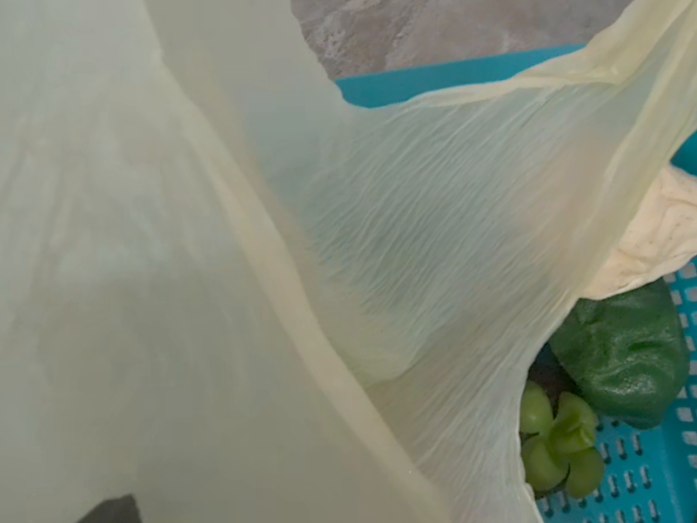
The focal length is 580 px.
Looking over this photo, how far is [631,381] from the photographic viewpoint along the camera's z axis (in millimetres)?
281

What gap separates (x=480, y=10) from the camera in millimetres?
313

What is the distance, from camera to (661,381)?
0.28 metres

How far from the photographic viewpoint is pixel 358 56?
31.0 centimetres

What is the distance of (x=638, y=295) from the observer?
11.16 inches

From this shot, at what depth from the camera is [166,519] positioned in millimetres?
141

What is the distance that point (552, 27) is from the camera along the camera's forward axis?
0.31m

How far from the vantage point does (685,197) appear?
0.21 m
